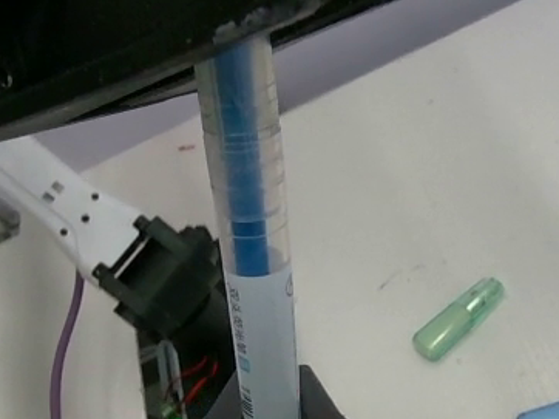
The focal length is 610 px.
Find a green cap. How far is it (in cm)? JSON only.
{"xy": [457, 319], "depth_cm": 47.7}
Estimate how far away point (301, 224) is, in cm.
59.7
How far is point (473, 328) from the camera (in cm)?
48.1
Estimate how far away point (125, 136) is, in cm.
72.4
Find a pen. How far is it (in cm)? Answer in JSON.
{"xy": [249, 217], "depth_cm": 8.5}
